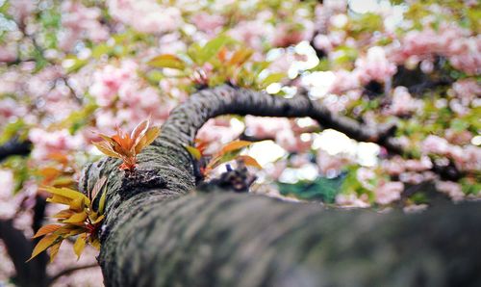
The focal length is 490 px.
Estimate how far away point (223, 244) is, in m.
0.256
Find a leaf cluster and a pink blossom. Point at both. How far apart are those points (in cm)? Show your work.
Leaf cluster: pixel (73, 220), depth: about 39.6 cm
Pink blossom: pixel (52, 143), depth: about 82.3 cm
Difference across the image: about 19.3 cm
Depth difference = 82.3 - 39.6 = 42.7 cm
Distance = sqrt(difference across the image^2 + depth difference^2) = sqrt(19.3^2 + 42.7^2) = 46.9 cm
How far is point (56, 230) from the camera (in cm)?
40.7
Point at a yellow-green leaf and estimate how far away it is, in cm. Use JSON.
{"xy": [65, 193], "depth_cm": 40.6}
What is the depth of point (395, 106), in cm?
112.9
